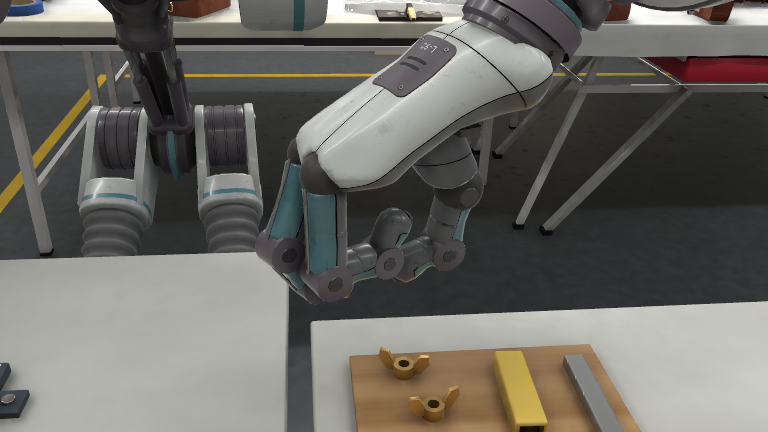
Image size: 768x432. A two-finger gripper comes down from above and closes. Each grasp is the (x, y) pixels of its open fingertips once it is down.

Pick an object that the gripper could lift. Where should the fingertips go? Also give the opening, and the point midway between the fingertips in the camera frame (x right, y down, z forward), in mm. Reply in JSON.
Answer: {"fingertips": [[431, 392], [435, 429]], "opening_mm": 37, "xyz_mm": [35, 139, 496]}

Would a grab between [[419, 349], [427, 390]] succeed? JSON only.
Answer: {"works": true}

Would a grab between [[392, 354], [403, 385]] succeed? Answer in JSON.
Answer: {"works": true}

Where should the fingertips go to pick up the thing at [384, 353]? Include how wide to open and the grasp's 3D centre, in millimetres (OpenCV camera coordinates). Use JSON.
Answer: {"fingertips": [[401, 354], [405, 385]], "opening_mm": 36, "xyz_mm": [15, 118, 534]}

